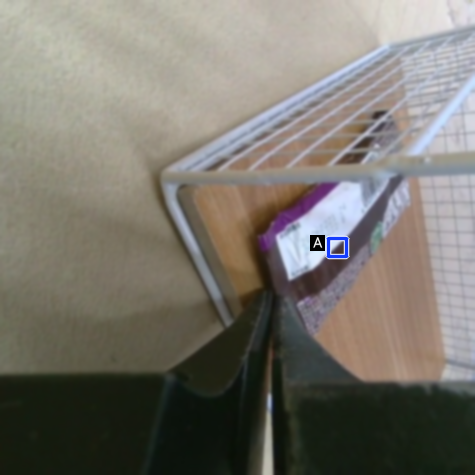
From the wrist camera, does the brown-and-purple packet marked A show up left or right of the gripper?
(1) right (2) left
1
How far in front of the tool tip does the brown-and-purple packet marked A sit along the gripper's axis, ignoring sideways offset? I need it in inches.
1.1 inches
